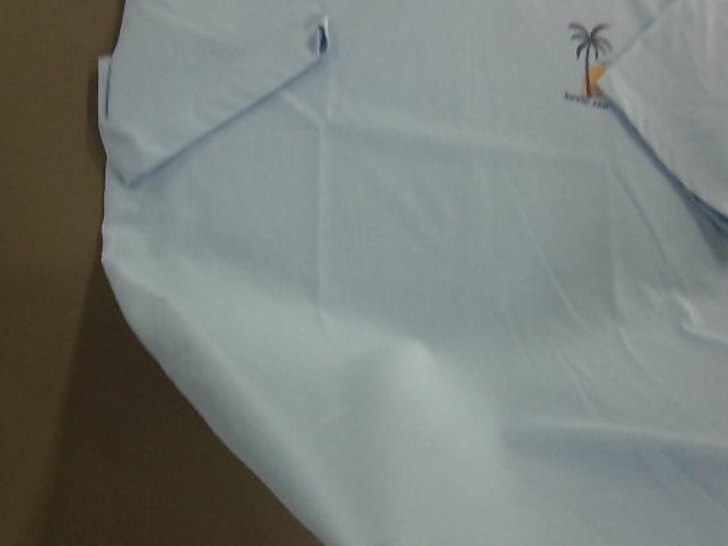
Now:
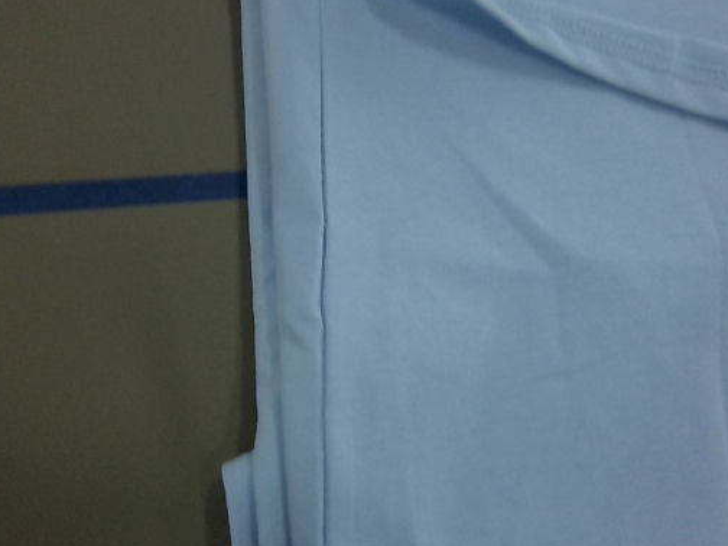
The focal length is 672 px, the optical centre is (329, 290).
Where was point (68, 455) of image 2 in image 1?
[26, 50]
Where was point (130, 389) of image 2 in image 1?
[59, 28]
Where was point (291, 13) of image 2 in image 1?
out of view
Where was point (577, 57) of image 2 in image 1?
out of view
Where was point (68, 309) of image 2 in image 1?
out of view
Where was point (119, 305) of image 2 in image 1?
out of view
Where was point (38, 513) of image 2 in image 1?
[10, 70]
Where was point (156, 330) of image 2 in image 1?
[76, 5]
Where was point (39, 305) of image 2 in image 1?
out of view
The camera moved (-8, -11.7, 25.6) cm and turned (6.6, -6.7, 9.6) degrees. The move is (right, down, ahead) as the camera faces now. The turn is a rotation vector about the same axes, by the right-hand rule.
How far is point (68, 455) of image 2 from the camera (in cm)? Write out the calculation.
Match in image 1: (26, 50)
Lens distortion: small
With the camera's turn undone = (26, 50) rotated by (-6.6, 6.7, -9.6) degrees = (97, 186)
Parallax in y = 186 − 455 = -269 px
Pixels from centre = 186 − 290 = -104 px
Depth = (focal length × move down − pixels from centre × move ahead) ÷ parallax = (672 × (-11.7) − (-104) × 25.6) ÷ (-269) = (-7862.4 − (-2662.4)) ÷ (-269) = -5200 ÷ (-269) = 19.3 cm
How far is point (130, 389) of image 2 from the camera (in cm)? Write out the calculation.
Match in image 1: (59, 28)
Lens distortion: small
With the camera's turn undone = (59, 28) rotated by (-6.6, 6.7, -9.6) degrees = (123, 160)
Parallax in y = 160 − 389 = -229 px
Pixels from centre = 160 − 290 = -130 px
Depth = (focal length × move down − pixels from centre × move ahead) ÷ parallax = (672 × (-11.7) − (-130) × 25.6) ÷ (-229) = (-7862.4 − (-3328)) ÷ (-229) = -4534.4 ÷ (-229) = 19.8 cm
